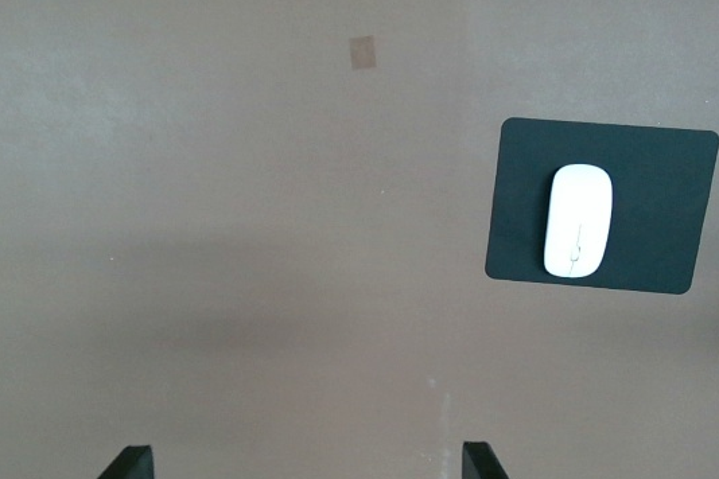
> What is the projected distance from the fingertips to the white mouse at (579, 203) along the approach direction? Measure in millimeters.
I'd say 341 mm.
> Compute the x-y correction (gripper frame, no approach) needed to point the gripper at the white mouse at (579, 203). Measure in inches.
The sideways and vertical offset from the gripper's axis to the white mouse at (579, 203) is 9.3 in right and 3.3 in up.
